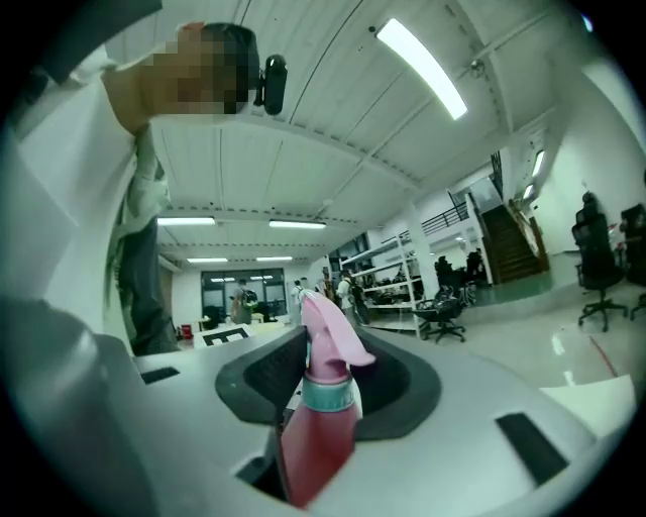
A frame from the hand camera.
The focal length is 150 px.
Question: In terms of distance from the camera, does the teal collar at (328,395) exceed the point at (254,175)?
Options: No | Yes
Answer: No

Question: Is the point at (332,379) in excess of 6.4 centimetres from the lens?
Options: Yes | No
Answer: Yes

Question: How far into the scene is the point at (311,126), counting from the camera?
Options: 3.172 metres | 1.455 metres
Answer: 1.455 metres

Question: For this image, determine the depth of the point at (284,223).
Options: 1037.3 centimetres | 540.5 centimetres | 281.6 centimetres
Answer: 281.6 centimetres

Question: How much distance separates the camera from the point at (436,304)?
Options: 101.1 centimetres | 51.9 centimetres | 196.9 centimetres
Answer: 196.9 centimetres

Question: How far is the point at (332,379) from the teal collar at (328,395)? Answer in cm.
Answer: 1.2 centimetres

